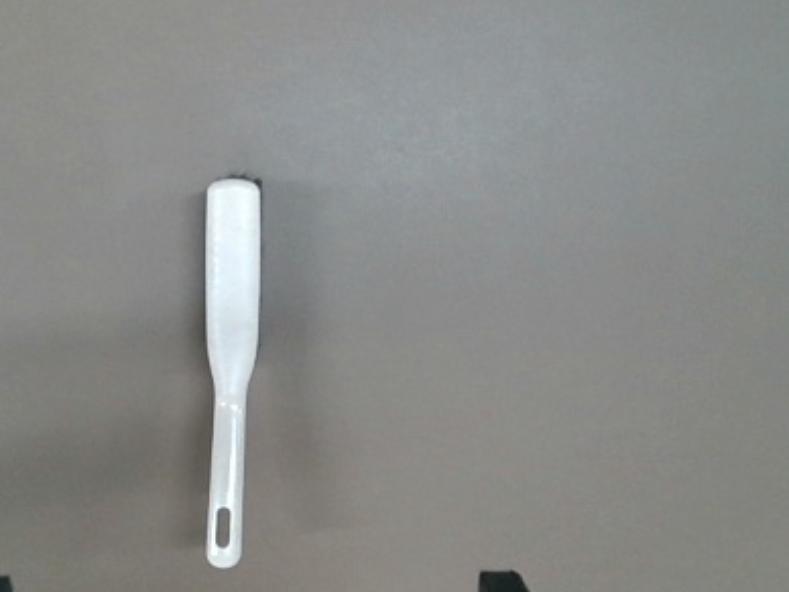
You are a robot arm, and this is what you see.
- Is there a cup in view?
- No, there's no cup.
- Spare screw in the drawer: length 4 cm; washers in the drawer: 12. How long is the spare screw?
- The spare screw is 4 cm long.
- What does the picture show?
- A white brush with a slotted handle lies bristles-down on a plain grey surface, with dark gripper tips at the bottom edge.
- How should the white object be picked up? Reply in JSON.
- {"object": "white brush", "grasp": "close the jaws across the narrow handle", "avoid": "pressing on the dark bristles", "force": "gentle but firm"}
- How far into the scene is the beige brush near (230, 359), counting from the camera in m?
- 0.565 m
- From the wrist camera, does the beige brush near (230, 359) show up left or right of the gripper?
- left
